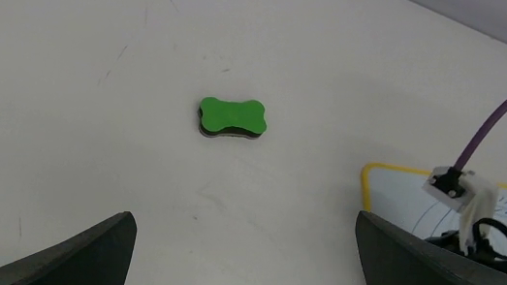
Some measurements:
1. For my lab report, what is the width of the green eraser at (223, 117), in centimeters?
roughly 4 cm
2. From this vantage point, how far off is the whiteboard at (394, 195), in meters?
Estimated at 0.45 m.
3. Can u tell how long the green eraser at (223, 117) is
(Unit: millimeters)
Roughly 70 mm.
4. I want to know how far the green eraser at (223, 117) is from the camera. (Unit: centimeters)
Its depth is about 40 cm.
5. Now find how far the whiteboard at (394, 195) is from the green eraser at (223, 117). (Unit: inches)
They're about 9 in apart.
